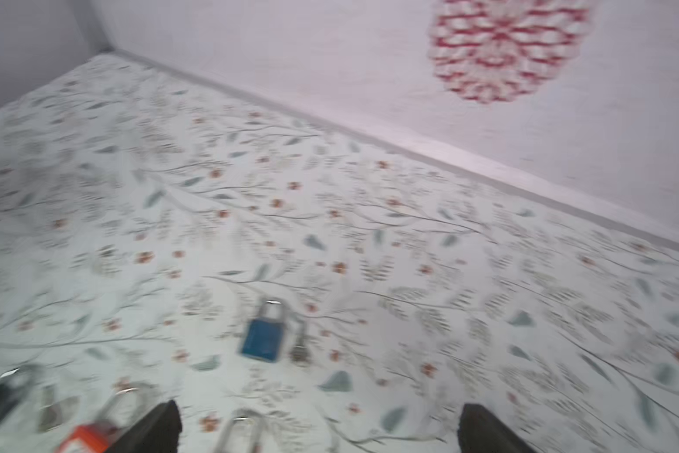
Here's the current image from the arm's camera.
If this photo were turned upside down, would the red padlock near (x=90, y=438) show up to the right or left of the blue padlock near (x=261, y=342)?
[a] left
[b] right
[b]
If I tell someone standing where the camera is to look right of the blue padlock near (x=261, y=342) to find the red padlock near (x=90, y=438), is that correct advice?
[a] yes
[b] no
[b]
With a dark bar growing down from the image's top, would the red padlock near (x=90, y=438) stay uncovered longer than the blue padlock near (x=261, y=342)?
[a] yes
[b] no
[a]
